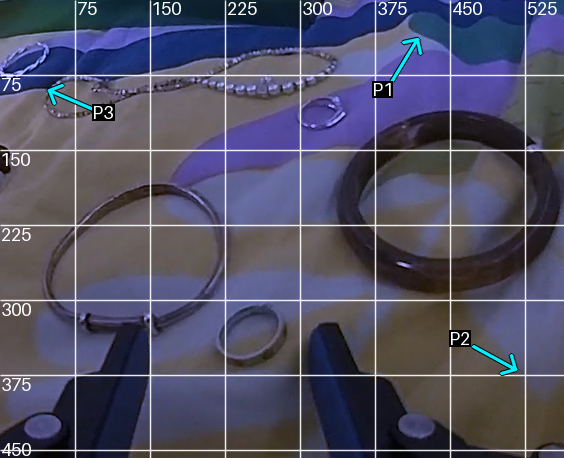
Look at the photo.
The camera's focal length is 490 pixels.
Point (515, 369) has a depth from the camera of 10.9 cm.
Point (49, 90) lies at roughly 26.0 cm from the camera.
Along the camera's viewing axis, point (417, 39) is 21.9 cm out.
